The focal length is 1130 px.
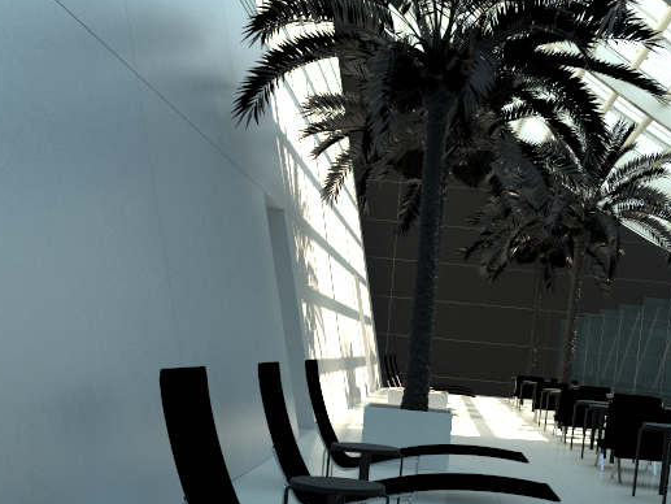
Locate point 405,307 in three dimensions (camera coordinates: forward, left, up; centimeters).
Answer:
(3782, -231, -181)

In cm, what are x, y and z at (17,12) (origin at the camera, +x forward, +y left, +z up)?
(659, 169, 124)

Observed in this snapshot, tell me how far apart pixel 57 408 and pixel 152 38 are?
475 cm

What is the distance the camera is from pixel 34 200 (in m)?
6.25

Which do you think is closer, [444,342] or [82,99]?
[82,99]

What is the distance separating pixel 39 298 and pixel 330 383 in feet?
47.5

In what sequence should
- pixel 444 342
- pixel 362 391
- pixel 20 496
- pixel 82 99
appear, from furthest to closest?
pixel 444 342
pixel 362 391
pixel 82 99
pixel 20 496

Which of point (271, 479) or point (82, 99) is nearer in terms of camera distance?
point (82, 99)

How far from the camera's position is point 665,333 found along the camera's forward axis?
2066 centimetres

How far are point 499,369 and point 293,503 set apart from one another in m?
28.9

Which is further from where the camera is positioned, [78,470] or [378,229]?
[378,229]

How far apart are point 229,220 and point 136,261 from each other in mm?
4176

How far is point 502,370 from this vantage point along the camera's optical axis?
37.4 metres

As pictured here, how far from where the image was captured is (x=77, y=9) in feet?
25.7

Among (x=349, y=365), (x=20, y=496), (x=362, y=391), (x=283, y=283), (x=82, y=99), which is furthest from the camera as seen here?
(x=362, y=391)

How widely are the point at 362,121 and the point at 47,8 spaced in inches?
453

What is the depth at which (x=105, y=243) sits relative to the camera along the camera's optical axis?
24.5ft

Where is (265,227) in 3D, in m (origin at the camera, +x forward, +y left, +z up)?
(15.01, 0.89, 0.28)

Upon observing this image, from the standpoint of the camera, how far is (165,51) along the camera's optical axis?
10.4 metres

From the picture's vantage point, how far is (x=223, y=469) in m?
5.58

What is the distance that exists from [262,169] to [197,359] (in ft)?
20.9

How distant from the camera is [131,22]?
933 centimetres

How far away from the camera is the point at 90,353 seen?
6.69 meters
